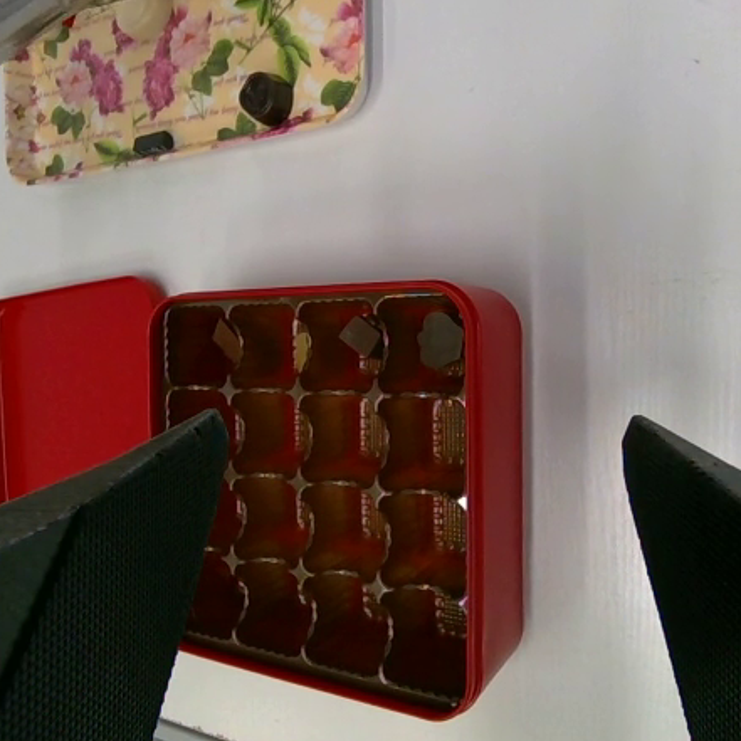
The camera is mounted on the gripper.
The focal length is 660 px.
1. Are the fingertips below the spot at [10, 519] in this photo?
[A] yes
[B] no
B
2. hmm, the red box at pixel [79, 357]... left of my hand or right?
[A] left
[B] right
A
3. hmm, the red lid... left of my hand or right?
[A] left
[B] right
A
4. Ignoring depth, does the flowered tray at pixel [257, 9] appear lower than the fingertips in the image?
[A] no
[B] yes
A
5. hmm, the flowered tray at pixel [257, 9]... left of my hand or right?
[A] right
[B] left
B
